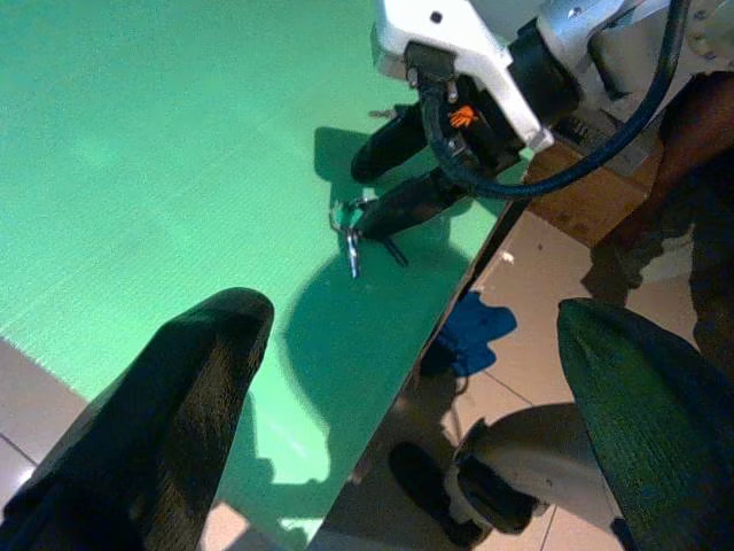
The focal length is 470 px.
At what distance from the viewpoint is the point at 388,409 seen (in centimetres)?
23.7

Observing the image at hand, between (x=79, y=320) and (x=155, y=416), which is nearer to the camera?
(x=155, y=416)

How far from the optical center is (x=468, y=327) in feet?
2.88

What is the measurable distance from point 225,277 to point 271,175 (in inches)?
3.03

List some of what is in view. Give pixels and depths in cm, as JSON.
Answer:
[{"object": "blue cloth", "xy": [465, 333], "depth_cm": 87.3}]

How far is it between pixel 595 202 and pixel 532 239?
0.513ft

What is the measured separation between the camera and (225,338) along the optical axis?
7.7cm

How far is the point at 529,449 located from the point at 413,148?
0.26 m

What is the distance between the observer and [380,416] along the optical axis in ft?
0.77

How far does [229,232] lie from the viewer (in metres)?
0.26

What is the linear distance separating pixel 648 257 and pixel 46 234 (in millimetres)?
1180

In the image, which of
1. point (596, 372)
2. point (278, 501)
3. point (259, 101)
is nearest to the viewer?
point (596, 372)

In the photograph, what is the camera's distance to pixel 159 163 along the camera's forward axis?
27.0cm

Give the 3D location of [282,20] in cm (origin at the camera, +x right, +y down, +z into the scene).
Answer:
(-7.0, -20.6, 37.1)

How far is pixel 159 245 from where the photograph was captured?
0.24m

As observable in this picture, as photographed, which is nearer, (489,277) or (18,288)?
(18,288)

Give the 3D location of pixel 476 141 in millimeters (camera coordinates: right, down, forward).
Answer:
(51, -66, 225)

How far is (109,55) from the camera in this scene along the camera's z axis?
1.000ft
